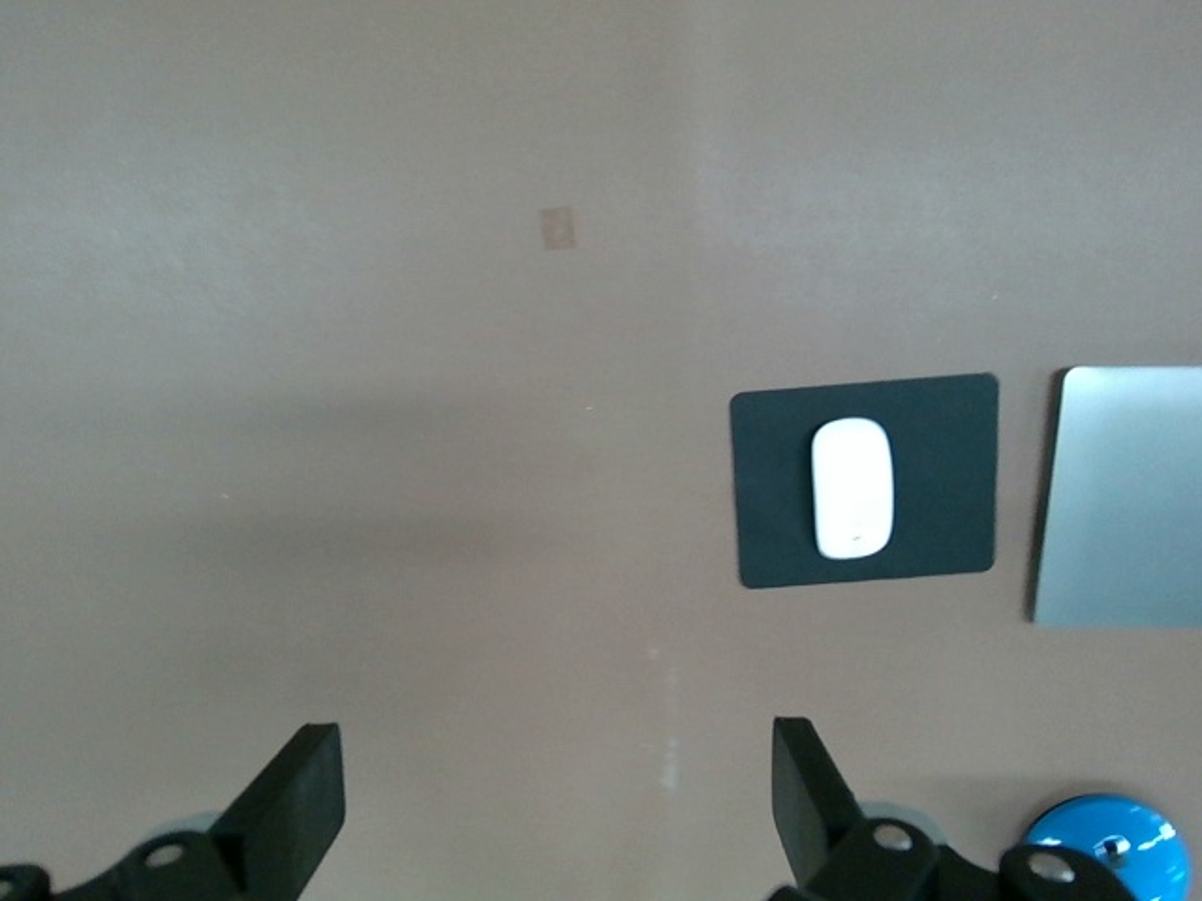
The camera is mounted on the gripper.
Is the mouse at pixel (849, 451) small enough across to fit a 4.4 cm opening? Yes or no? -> no
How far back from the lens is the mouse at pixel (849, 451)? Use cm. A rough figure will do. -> around 56 cm
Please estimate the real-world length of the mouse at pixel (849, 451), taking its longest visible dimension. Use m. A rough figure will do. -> around 0.11 m
